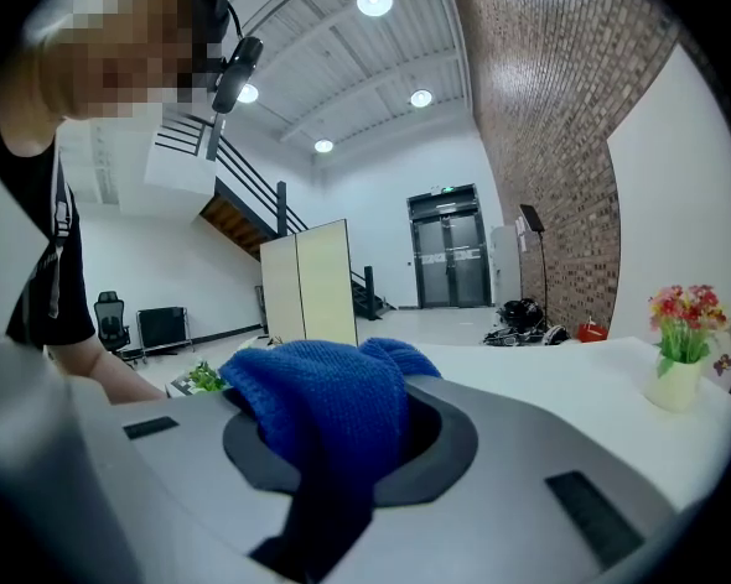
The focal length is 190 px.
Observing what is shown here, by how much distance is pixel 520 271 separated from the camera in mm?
3228

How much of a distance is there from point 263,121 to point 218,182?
364.4cm

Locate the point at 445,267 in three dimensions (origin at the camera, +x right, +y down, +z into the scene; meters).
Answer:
(2.234, -0.653, 5.003)

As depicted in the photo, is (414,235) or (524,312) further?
(414,235)

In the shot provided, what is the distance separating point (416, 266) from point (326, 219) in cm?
357.4

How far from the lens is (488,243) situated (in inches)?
169.00

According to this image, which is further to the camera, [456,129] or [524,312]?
[456,129]

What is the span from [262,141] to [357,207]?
3643 mm

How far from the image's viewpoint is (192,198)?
6.719 feet

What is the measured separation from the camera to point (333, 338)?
8.620 ft

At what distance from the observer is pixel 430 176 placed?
15.301ft

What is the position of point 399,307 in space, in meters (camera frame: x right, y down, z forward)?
(1.024, 0.470, 5.600)

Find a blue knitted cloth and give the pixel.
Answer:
(322, 405)

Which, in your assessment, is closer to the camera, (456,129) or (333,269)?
(333,269)

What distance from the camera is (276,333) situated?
3.118 m

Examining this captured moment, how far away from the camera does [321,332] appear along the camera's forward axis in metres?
2.710

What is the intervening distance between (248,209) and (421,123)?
559.9cm

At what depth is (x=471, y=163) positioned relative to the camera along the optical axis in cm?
411.1
